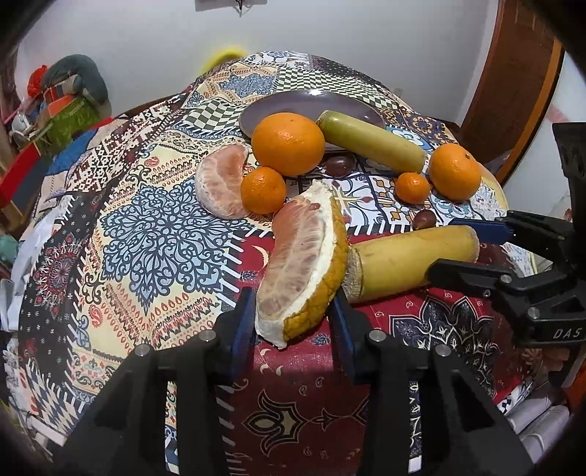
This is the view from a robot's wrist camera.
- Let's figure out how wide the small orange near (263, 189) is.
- 3 centimeters.
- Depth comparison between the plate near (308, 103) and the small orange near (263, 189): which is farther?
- The plate.
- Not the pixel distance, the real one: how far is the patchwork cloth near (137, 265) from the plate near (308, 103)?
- 32 centimeters.
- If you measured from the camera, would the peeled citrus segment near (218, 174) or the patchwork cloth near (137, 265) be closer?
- The patchwork cloth.
